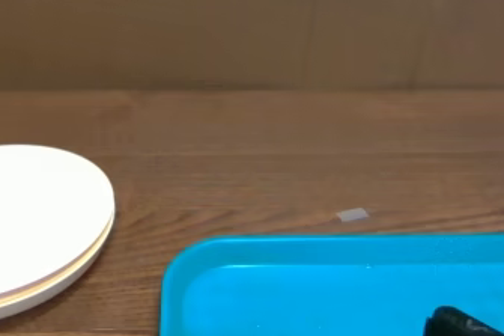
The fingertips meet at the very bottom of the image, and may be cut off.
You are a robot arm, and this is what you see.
The small white scrap @ <354, 214> is to the right of the end effector, true? Write 1 for yes and 0 for no. 1
Would moving the gripper 62 cm in its pointing direction leave it still before the small white scrap @ <354, 214>? Write 1 for yes and 0 for no. 0
